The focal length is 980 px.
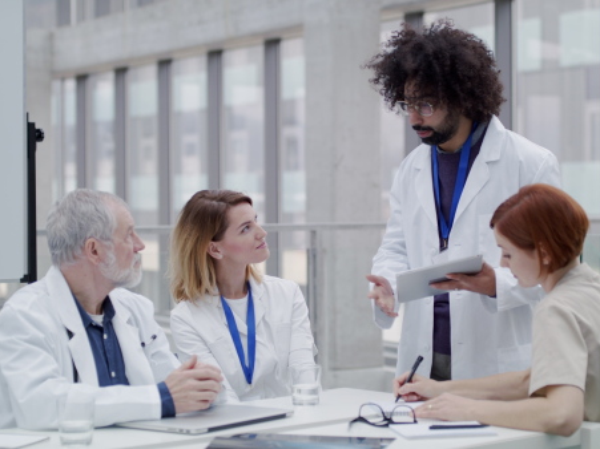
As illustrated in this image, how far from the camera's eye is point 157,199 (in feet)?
37.6

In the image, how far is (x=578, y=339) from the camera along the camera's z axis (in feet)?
7.04

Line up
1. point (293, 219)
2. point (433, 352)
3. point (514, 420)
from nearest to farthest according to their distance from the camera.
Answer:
point (514, 420), point (433, 352), point (293, 219)

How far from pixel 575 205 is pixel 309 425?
0.80m

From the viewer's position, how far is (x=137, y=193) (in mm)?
11768

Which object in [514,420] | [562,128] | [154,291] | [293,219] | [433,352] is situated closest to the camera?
[514,420]

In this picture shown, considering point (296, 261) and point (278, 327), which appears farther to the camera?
point (296, 261)

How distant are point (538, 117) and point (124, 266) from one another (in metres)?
5.59

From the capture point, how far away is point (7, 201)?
353 centimetres

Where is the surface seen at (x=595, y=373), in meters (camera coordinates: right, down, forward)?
(0.67, 0.34, 2.19)

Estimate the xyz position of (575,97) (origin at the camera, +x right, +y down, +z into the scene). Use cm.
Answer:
(207, -96, 730)

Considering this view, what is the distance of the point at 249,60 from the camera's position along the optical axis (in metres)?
10.2

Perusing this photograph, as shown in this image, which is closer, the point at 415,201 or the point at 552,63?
the point at 415,201

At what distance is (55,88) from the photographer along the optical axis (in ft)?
42.6

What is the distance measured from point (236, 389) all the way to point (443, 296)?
2.36ft

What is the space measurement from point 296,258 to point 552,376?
12.5ft

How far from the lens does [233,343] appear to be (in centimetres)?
312

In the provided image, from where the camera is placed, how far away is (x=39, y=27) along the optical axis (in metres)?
12.3

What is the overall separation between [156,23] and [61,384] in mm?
8808

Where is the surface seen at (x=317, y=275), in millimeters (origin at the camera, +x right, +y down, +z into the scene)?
(104, 307, 5863)

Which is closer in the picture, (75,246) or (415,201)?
(75,246)

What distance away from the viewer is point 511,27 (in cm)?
771

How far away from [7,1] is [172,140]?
7.71 meters
